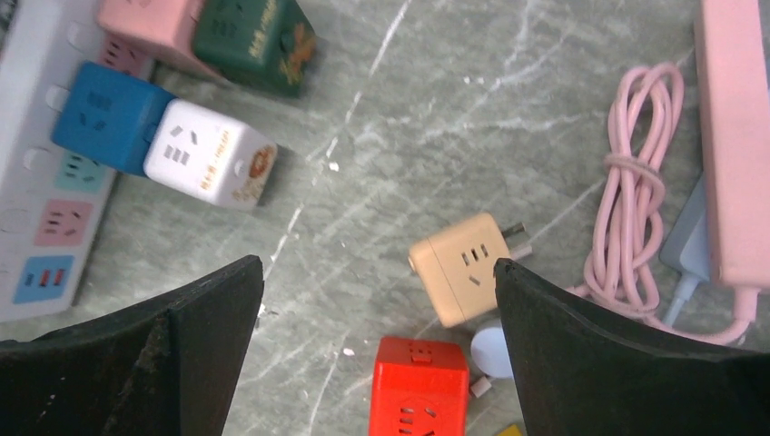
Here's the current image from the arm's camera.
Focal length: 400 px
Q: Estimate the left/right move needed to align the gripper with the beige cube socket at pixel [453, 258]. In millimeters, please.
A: 43 mm to the right
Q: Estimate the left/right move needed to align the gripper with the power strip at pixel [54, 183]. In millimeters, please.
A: 225 mm to the left
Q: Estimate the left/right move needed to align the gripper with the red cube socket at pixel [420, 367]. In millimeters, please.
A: 23 mm to the right
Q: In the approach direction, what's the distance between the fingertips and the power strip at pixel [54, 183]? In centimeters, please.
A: around 10.5 cm
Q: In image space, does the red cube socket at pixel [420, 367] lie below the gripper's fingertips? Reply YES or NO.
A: YES
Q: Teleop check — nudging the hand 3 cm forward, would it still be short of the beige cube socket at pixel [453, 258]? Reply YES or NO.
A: YES
